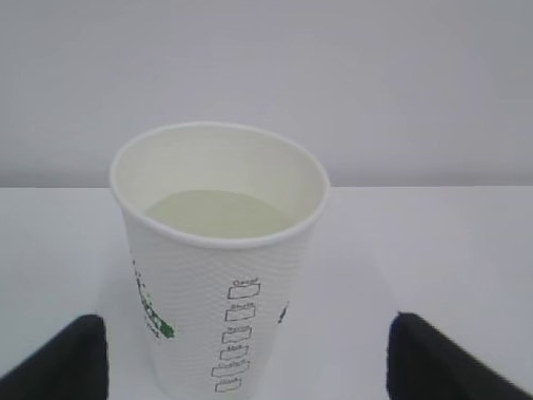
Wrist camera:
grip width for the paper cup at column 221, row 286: 6.9 centimetres.
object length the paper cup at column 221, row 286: 11.7 centimetres.
